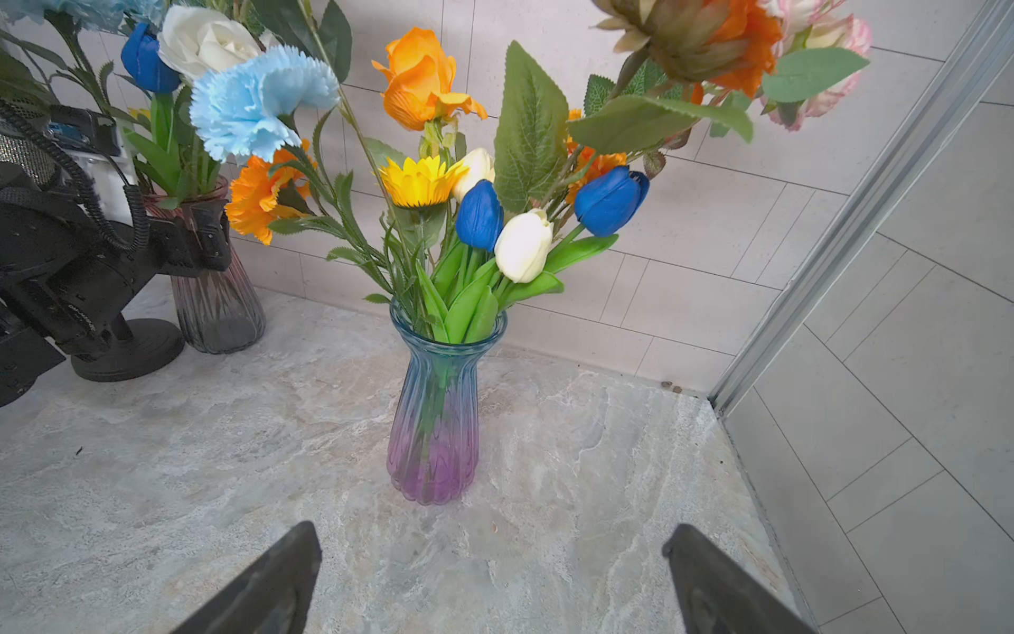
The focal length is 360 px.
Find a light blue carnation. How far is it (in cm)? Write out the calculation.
Position in the image: (241, 98)
Edge pixels: (197, 132), (336, 78)
Size in the image = sqrt((336 - 197)^2 + (132 - 78)^2) = 149 px
Physical size ≈ 7.3 cm
Depth = focal length * physical size / size in the image = 360 * 7.3 / 149 = 17.6 cm
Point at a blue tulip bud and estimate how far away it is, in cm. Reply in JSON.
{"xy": [480, 212], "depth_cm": 23.4}
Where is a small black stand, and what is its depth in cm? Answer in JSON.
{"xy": [146, 344], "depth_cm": 49.3}
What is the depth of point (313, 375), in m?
0.514
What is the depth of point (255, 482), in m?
0.389
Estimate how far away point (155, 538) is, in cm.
33.5
